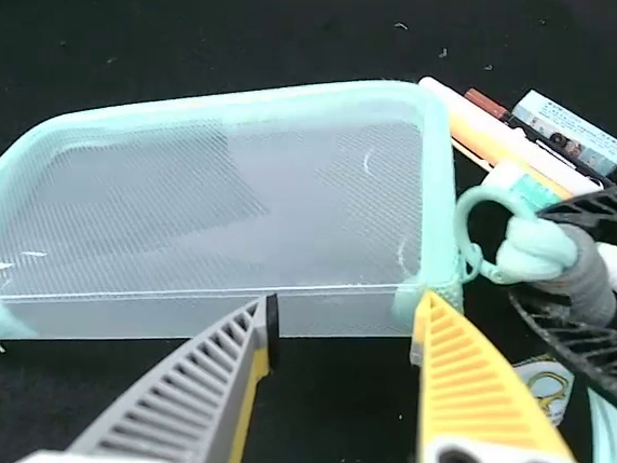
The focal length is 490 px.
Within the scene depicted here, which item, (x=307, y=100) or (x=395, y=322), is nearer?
(x=395, y=322)

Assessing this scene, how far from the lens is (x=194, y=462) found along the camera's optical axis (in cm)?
6.5

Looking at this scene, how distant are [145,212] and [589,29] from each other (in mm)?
319

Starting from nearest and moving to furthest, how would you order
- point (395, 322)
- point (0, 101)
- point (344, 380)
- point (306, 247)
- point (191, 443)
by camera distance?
point (191, 443) < point (395, 322) < point (306, 247) < point (344, 380) < point (0, 101)

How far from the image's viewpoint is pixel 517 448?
0.202ft

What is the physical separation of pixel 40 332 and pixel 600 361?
0.154m

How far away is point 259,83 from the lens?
0.966 ft

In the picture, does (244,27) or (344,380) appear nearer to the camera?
(344,380)

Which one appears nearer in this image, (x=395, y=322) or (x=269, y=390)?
(x=395, y=322)

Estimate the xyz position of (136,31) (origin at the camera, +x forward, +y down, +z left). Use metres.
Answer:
(0.314, -0.128, 0.110)

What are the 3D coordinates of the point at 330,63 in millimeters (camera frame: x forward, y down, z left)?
(307, -105, -14)

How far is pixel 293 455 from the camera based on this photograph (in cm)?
18.9

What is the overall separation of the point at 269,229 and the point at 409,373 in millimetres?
91

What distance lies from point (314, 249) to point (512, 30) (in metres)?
0.258

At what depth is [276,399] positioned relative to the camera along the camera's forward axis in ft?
0.656

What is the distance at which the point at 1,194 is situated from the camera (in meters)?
0.189

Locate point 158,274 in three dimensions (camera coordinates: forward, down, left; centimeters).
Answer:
(16.1, 1.4, 5.0)

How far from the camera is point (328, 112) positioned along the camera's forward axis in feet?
0.625

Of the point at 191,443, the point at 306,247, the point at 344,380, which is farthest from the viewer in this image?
the point at 344,380

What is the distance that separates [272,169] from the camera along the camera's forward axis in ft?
0.606

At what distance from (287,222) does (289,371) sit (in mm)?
72

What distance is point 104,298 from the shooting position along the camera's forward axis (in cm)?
13.8

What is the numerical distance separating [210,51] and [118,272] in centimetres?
19.2
